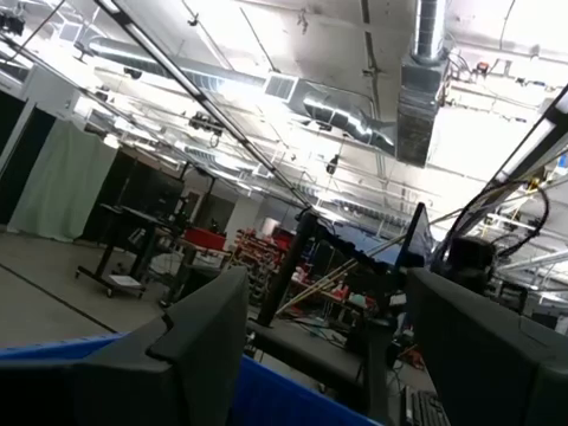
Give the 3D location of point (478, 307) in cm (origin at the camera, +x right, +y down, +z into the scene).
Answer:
(4.0, 1.9, 7.7)

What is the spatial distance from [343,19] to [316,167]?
2782 mm

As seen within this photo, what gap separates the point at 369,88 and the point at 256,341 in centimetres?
293.0

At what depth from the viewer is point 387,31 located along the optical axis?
8.973 ft

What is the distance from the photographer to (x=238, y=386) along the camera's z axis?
24.79 inches

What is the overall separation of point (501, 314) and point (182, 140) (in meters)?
5.639

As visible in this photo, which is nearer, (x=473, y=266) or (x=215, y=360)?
(x=215, y=360)

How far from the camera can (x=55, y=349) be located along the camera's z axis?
16.20 inches

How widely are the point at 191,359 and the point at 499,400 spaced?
0.176 ft

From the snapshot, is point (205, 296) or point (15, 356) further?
point (15, 356)

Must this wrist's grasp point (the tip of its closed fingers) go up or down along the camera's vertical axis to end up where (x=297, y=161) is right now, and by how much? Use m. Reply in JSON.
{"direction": "up", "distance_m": 0.751}

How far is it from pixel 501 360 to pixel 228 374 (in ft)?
0.179

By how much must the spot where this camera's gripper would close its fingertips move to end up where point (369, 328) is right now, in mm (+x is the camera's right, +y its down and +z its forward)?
(187, 249, 775)

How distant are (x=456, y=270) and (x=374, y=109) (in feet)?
11.546

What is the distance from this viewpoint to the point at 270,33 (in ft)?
11.002

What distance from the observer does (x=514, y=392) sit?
0.061 metres

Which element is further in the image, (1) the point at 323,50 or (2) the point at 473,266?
(1) the point at 323,50

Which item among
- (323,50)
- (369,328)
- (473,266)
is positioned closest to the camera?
(473,266)

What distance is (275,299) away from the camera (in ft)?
3.942

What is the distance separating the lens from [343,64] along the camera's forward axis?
3338 mm

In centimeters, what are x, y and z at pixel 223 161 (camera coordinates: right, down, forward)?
(-86.2, -73.2, 549.0)

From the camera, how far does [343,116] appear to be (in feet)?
11.877

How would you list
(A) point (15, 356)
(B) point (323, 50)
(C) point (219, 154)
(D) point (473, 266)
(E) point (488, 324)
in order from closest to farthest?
1. (E) point (488, 324)
2. (A) point (15, 356)
3. (D) point (473, 266)
4. (B) point (323, 50)
5. (C) point (219, 154)

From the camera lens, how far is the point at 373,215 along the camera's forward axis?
5.370 metres

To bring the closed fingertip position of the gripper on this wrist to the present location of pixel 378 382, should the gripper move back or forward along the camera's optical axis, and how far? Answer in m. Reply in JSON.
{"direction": "forward", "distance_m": 0.640}

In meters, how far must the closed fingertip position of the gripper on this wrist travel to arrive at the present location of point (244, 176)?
5.455

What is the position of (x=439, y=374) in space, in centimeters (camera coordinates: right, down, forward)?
(3.6, 3.7, 8.6)
